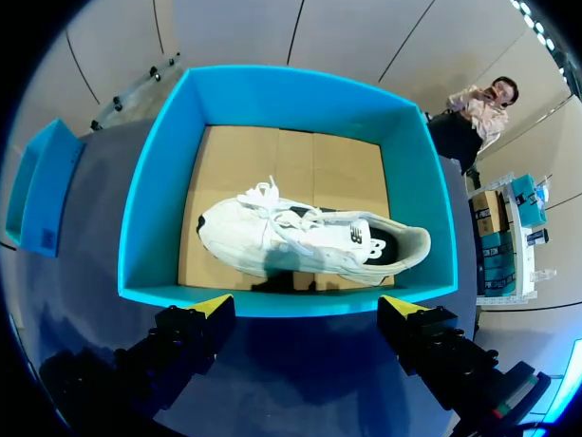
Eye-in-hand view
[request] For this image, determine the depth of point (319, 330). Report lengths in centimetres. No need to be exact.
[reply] approx. 27 centimetres
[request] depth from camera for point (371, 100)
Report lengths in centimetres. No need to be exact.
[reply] approx. 26 centimetres
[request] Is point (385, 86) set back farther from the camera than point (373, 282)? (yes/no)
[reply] yes
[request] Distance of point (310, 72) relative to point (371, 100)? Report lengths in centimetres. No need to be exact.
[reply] approx. 11 centimetres
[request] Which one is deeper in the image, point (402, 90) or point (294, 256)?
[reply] point (402, 90)
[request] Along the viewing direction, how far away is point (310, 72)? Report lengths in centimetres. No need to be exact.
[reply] approx. 23 centimetres
